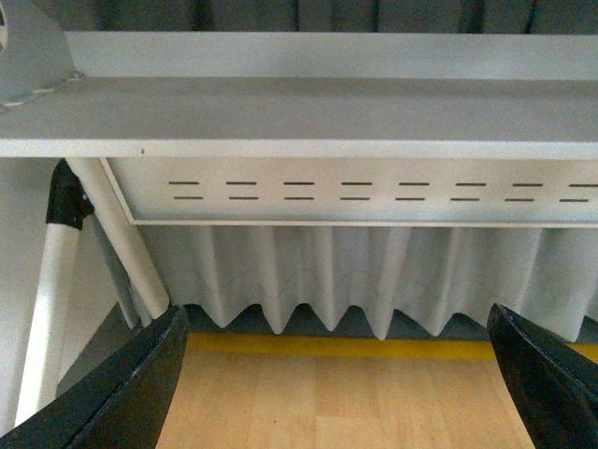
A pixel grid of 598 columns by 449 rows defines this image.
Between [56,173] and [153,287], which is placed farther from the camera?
[153,287]

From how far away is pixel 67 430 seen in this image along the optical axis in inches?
2.37

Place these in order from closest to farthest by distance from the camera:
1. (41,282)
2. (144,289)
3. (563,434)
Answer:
(563,434), (41,282), (144,289)

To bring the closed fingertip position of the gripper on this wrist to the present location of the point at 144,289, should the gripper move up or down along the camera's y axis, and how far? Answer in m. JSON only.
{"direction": "down", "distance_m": 0.083}

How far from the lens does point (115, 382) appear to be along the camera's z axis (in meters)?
0.07

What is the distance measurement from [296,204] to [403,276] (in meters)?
0.30

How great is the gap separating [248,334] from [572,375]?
78.5cm

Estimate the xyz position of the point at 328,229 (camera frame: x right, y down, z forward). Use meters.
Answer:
(0.053, 0.000, 0.664)

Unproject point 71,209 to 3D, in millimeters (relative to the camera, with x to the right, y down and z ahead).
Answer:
(-302, -28, 492)

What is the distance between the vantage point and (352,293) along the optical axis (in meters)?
0.79

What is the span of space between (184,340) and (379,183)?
1.528 ft

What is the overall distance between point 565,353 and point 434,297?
688 mm

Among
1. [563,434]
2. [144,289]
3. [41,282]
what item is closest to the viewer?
[563,434]

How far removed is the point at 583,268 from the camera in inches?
27.97

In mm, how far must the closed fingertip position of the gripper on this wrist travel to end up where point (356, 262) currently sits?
651

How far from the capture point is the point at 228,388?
28.10 inches

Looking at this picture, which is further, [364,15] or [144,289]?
[144,289]

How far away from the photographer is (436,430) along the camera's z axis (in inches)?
25.26

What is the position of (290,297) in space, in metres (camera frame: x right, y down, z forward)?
(-0.018, 0.143, 0.787)

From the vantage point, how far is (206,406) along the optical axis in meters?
0.68

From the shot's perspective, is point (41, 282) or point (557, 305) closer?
point (41, 282)

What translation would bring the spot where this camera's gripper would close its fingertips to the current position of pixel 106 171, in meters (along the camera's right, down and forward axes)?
(-0.264, -0.099, 0.391)

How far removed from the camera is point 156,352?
0.08 meters

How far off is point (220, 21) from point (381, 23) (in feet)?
0.71

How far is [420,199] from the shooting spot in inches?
21.66

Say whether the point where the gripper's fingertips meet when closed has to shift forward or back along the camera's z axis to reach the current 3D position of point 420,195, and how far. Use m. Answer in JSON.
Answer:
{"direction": "forward", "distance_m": 0.444}

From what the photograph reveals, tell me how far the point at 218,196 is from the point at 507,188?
1.379 ft
